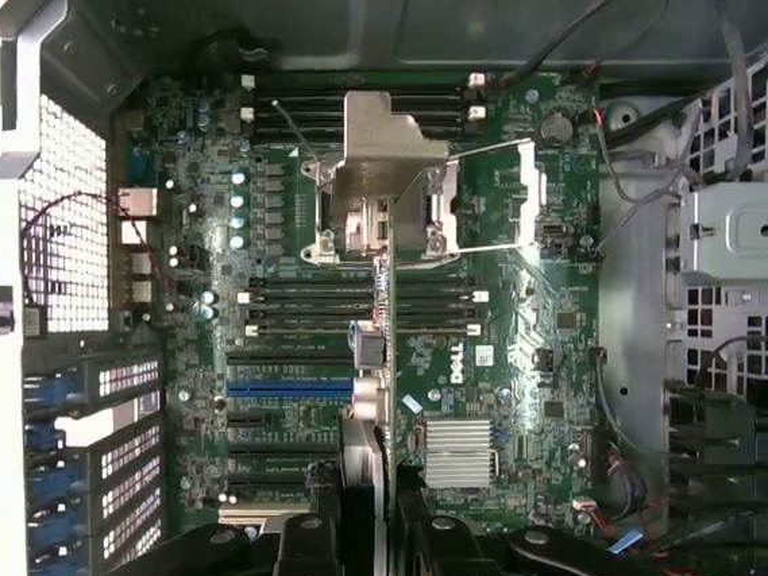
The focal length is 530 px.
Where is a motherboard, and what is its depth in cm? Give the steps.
Position in the image: (424, 313)
Edge pixels: (137, 304), (597, 302)
Size in pixels = √((597 − 137)² + (304 − 302)²) = 460 px
Physical size ≈ 29.9 cm
Distance from the camera = focal length × physical size ÷ size in pixels = 530 × 29.9 ÷ 460 = 34.5 cm
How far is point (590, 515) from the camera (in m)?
0.344
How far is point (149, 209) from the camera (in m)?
0.320
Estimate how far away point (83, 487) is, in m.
0.245
